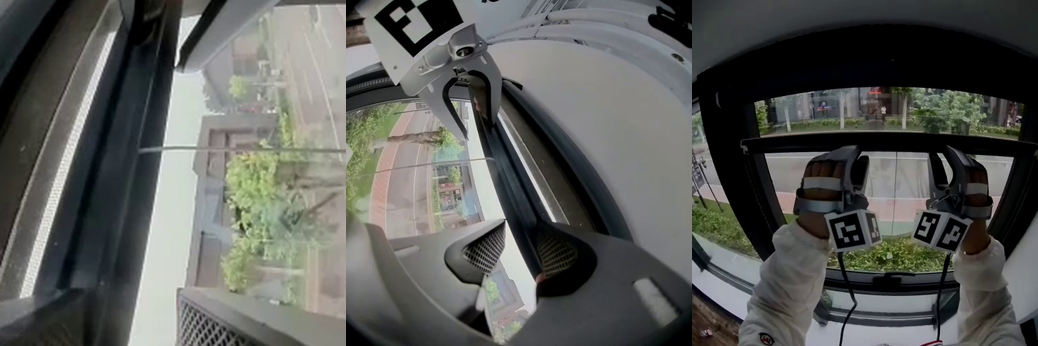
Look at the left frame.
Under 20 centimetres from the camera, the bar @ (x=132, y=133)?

yes

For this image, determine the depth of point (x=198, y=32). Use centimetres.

Estimated at 13.0 centimetres.

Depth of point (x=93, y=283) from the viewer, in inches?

Point (x=93, y=283) sits about 4.0 inches away.

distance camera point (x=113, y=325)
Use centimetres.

About 10.1 centimetres.

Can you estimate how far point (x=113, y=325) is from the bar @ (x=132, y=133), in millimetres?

It comes to 93 millimetres.

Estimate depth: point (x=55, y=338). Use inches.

Estimated at 2.8 inches.

